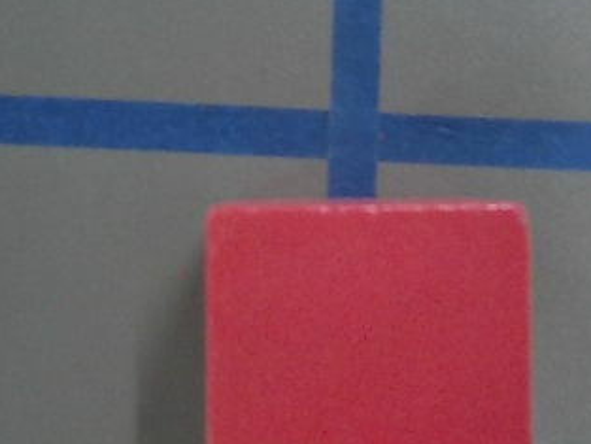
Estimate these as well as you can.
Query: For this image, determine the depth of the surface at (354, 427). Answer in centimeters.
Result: 13.6
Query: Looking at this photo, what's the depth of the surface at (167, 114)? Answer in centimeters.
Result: 18.0
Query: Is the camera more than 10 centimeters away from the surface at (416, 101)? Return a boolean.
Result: True
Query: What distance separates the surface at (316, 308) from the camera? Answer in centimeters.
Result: 13.5
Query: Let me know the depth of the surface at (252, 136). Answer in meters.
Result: 0.180
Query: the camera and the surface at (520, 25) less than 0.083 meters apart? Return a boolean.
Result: False
